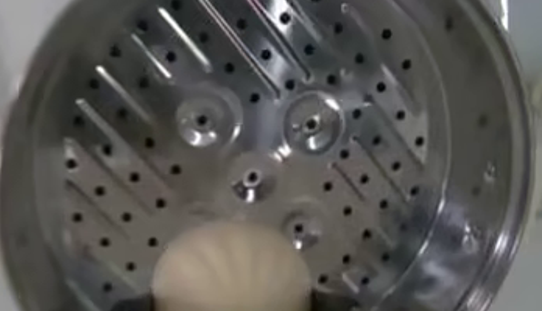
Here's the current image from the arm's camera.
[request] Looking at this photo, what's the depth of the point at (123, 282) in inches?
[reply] 13.4
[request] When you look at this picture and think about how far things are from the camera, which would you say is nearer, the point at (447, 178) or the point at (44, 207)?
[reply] point at (44, 207)
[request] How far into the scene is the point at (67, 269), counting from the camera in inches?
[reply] 12.6
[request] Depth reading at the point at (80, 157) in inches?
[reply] 12.4
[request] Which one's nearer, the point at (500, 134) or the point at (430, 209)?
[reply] point at (500, 134)
